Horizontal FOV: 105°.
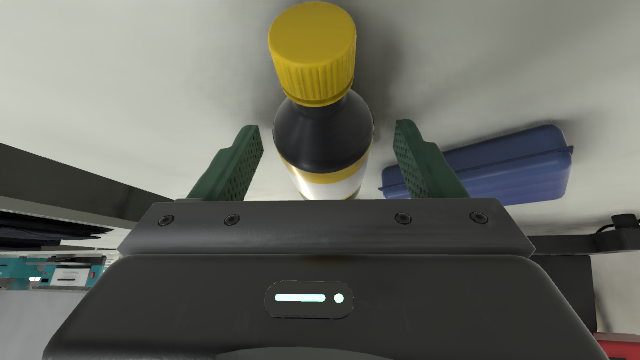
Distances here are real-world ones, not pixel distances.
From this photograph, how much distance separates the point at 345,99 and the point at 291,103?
0.93 inches

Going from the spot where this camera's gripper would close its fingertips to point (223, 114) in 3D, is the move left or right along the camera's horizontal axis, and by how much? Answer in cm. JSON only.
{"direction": "left", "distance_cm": 6.7}

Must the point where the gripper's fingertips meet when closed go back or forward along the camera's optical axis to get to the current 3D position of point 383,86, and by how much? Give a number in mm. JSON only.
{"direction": "back", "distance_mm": 25}

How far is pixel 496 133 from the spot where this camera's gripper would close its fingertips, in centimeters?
12.7

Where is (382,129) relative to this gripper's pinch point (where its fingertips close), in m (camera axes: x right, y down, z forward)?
(0.041, -0.008, 0.016)

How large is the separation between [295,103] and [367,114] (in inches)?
1.49

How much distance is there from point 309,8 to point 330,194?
9.5 centimetres

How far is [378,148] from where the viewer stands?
0.205m

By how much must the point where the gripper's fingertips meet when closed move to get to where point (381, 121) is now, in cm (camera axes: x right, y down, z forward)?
(3.7, -1.1, 0.7)

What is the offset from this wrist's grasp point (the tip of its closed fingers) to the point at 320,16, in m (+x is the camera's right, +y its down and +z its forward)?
(-0.004, -0.023, -0.083)

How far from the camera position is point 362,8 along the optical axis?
0.096m

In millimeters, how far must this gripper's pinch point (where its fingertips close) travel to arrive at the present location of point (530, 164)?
136

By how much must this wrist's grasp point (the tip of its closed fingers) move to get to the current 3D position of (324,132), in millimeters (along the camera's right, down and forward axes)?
(-2, 8, -55)

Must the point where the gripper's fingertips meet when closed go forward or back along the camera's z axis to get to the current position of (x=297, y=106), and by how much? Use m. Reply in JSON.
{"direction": "back", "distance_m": 0.060}

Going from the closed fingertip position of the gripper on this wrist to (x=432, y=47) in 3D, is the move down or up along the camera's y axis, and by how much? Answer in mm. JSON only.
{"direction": "up", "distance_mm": 31}

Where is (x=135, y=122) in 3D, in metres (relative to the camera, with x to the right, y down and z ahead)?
(-0.127, -0.040, 0.171)

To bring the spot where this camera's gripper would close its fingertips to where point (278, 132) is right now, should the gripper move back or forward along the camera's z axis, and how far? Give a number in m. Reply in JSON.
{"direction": "back", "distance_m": 0.042}

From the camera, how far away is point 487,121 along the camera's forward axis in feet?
0.549

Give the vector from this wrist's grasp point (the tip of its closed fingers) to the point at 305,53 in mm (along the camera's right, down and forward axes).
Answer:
(-9, -9, -88)

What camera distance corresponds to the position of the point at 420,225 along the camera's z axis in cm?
6.9
